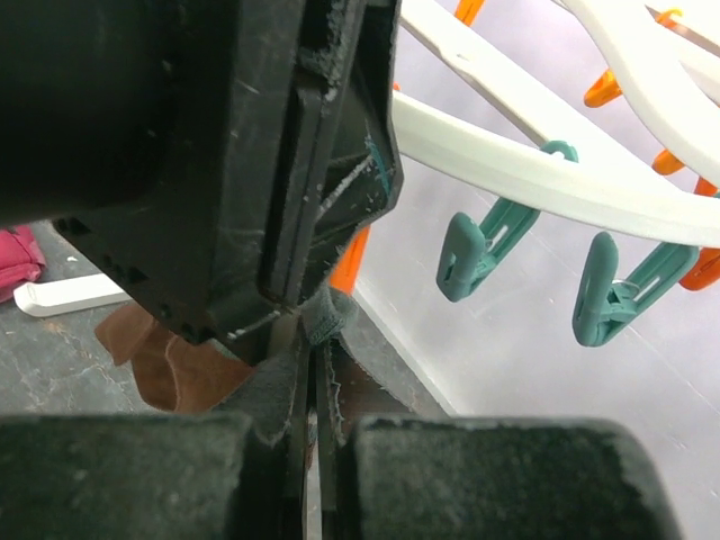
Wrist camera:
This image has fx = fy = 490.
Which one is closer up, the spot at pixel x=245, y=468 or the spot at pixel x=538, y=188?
the spot at pixel x=245, y=468

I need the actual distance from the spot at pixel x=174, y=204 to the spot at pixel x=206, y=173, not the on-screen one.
about 1 cm

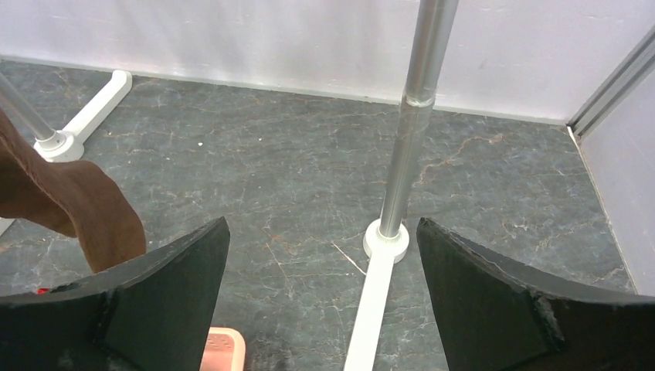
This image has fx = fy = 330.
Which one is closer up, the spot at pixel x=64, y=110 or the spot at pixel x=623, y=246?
the spot at pixel x=623, y=246

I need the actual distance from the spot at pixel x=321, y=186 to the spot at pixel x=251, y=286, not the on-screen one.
about 18 cm

